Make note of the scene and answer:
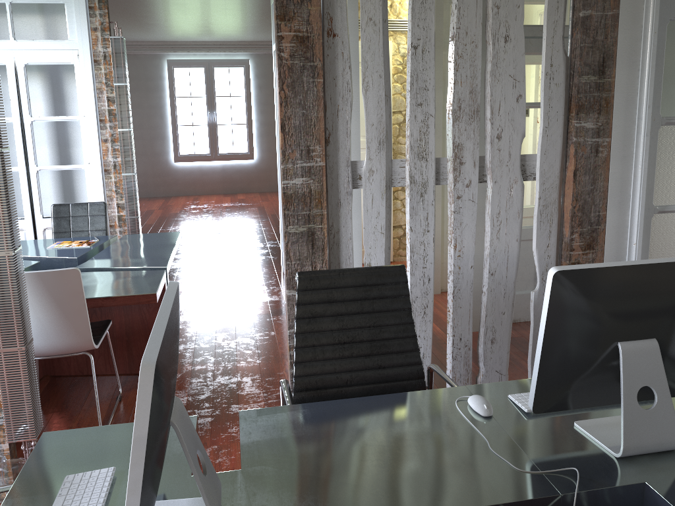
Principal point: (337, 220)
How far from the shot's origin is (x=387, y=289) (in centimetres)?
219

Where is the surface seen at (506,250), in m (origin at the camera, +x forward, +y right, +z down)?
(2.63, 0.76, 0.14)

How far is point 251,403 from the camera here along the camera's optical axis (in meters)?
3.28

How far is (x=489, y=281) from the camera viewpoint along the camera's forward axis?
264 cm

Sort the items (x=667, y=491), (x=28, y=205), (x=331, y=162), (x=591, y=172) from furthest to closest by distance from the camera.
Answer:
1. (x=28, y=205)
2. (x=591, y=172)
3. (x=331, y=162)
4. (x=667, y=491)

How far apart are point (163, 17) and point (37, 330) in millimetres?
6726

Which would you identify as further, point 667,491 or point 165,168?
point 165,168

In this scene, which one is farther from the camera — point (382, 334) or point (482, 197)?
point (482, 197)

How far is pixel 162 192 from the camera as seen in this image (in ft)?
38.6

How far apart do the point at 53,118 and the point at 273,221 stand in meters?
4.07

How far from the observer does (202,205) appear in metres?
10.5

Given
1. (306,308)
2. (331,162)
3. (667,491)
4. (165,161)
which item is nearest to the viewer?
(667,491)

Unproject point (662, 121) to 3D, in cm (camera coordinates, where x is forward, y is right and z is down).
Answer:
(266, 148, -45)

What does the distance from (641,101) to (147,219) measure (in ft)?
26.0

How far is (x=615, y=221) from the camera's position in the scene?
8.71 ft

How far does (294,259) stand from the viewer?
2.41 m

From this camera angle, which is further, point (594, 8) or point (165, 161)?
point (165, 161)

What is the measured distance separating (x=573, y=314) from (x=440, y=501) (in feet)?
1.78

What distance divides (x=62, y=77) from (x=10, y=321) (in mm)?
3740

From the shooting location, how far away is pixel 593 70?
251 cm

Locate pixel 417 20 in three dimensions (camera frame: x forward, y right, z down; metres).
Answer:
(2.38, 0.33, -0.82)

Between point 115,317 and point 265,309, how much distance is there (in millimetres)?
1468

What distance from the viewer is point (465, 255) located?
2596 mm
